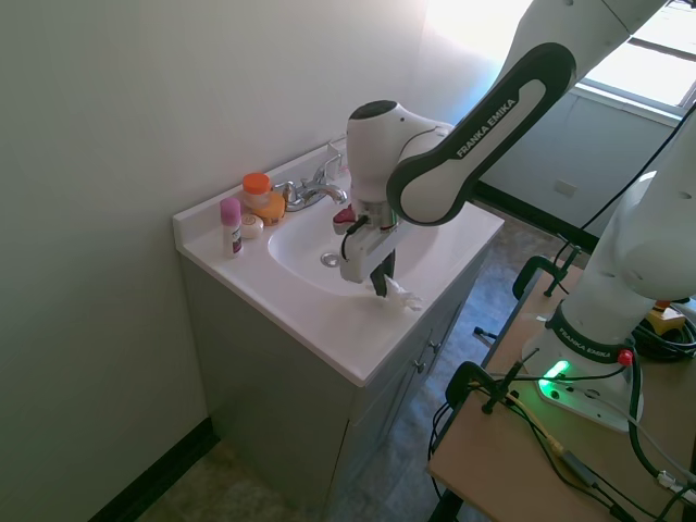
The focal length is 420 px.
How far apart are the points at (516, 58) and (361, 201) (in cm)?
28.4
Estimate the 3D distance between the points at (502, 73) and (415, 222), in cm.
19.8
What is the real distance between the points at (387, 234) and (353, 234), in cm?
8.9
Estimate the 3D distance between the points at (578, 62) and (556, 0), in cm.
6.7
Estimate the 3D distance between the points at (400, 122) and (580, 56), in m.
0.223
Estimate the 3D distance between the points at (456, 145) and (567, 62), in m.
0.134
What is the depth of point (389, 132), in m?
0.586
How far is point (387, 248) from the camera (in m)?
0.731
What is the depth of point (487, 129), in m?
0.477
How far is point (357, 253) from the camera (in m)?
0.653
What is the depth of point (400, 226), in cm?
74.8
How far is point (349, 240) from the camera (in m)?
0.649
